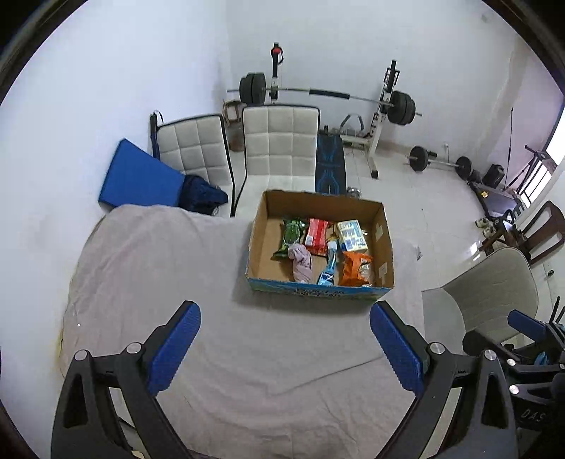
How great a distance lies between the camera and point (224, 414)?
0.35m

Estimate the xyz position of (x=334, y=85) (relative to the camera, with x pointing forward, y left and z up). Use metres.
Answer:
(1.581, -0.451, 1.408)

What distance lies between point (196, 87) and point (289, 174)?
92.2 cm

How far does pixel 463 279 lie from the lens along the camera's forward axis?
71.4 centimetres

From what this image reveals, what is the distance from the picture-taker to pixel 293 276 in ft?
1.79

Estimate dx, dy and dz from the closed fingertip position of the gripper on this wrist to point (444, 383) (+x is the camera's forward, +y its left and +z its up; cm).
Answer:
(-8.3, -5.6, -1.5)

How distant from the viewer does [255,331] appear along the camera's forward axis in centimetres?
47.0

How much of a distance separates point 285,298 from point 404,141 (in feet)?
7.52

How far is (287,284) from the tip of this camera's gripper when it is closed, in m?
0.32

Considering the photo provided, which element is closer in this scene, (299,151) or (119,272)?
(119,272)

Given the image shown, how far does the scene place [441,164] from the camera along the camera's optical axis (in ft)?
6.59

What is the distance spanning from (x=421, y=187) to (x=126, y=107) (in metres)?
2.33

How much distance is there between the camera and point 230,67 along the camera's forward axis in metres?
1.50

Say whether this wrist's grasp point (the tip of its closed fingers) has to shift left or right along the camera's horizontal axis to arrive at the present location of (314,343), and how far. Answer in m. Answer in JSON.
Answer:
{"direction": "right", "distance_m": 0.067}

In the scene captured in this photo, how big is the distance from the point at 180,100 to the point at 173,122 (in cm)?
31.3

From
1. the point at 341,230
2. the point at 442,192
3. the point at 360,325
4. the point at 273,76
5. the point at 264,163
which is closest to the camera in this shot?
the point at 360,325

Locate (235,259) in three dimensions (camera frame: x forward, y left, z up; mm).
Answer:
(572, 135, -52)

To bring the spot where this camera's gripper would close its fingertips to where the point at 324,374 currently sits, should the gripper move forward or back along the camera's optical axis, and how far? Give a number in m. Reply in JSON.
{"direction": "forward", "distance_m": 0.284}

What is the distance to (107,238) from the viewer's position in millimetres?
572

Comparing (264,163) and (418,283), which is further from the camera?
(264,163)

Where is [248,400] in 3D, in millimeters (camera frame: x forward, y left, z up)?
(376, 81, -351)

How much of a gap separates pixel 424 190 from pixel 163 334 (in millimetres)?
2261

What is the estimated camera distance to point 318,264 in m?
0.57

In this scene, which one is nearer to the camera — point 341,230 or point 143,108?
point 341,230

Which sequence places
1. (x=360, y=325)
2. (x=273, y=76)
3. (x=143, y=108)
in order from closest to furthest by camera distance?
(x=360, y=325), (x=143, y=108), (x=273, y=76)

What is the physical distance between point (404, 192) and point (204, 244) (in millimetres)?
1780

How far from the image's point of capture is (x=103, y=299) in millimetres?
472
